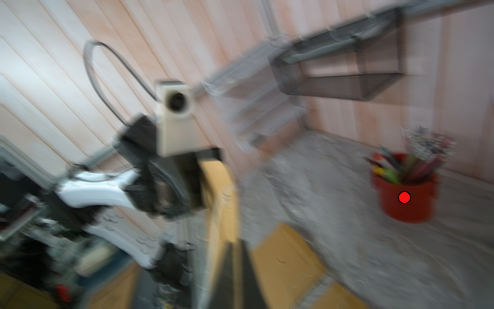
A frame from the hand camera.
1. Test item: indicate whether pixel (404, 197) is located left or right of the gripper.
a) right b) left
a) right
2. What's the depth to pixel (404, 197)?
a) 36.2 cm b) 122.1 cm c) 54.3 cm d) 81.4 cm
a) 36.2 cm
